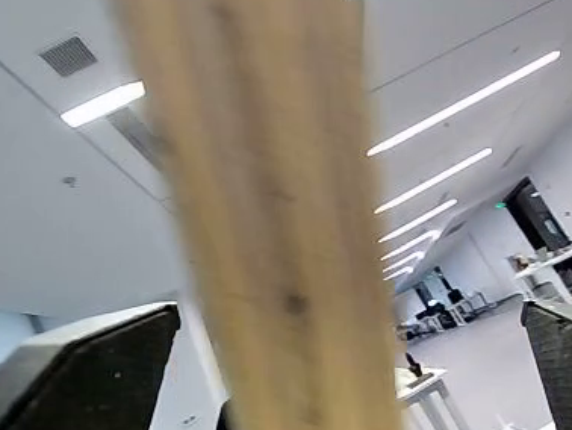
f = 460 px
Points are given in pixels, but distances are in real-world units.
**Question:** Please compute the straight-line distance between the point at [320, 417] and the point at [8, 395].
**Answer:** Just about 5.6 cm.

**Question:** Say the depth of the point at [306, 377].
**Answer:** Roughly 9.1 cm.

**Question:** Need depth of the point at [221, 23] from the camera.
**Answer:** Maybe 8.6 cm.

